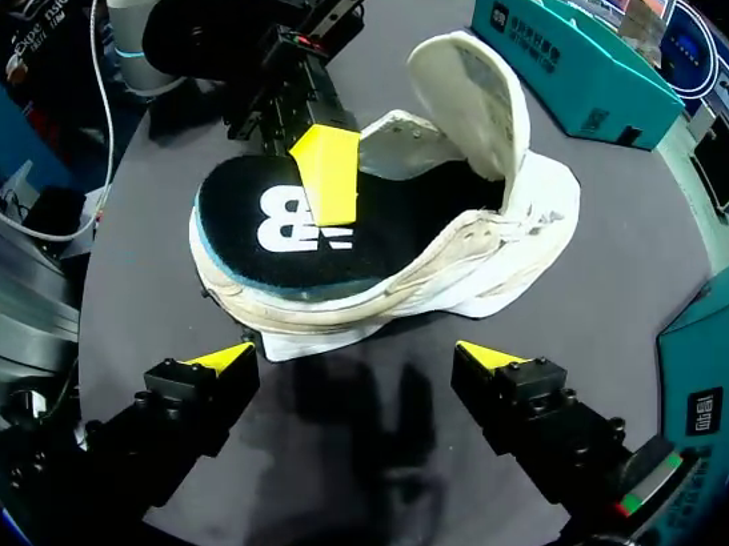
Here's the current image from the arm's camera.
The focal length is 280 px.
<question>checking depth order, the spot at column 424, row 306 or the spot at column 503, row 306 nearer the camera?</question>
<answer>the spot at column 424, row 306</answer>
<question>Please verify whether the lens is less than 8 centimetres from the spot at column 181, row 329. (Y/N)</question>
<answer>N</answer>
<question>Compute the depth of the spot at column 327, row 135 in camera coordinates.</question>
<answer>9.9 centimetres</answer>
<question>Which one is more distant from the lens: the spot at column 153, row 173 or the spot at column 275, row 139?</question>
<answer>the spot at column 153, row 173</answer>
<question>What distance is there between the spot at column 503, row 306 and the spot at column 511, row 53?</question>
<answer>44.2 centimetres</answer>
